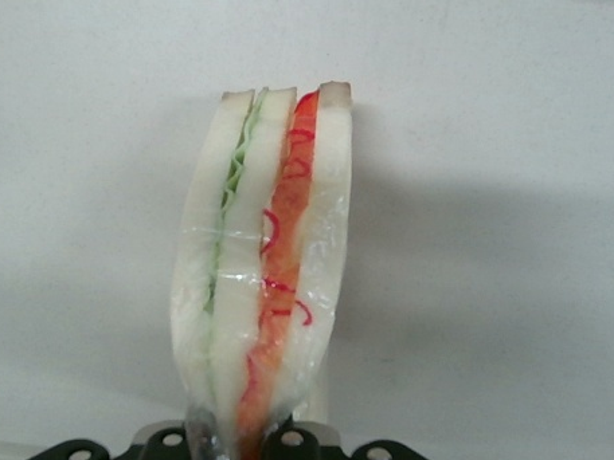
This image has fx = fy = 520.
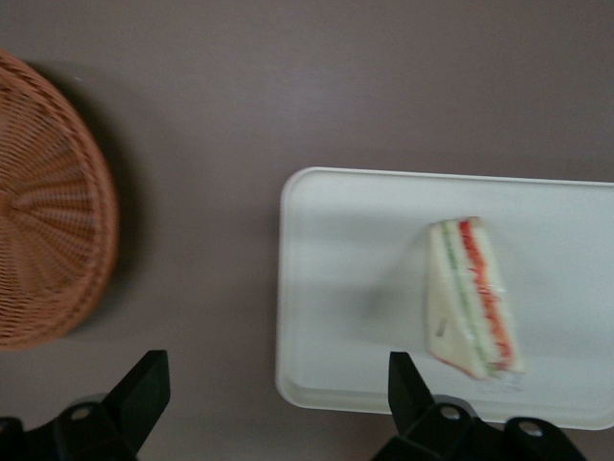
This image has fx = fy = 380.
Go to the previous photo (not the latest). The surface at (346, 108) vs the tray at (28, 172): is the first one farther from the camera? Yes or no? No.
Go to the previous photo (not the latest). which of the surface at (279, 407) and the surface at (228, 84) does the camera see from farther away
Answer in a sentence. When the surface at (279, 407) and the surface at (228, 84) are compared by camera distance, the farther is the surface at (228, 84).
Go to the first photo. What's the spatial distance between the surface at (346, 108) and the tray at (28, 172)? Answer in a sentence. In the real scene, the surface at (346, 108) and the tray at (28, 172) are separated by 14.6 cm, point to point.
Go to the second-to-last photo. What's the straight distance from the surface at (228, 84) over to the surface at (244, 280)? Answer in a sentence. Between the surface at (228, 84) and the surface at (244, 280), the distance is 10.9 cm.
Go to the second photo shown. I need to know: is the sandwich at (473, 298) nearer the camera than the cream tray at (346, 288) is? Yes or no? Yes.
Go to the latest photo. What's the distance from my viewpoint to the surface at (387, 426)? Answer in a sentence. The surface at (387, 426) appears at a camera distance of 42.7 cm.
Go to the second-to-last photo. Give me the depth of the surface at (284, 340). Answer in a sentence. The photo places the surface at (284, 340) at a depth of 13.1 cm.
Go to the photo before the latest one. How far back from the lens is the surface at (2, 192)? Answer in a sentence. The distance between the lens and the surface at (2, 192) is 22.9 cm.
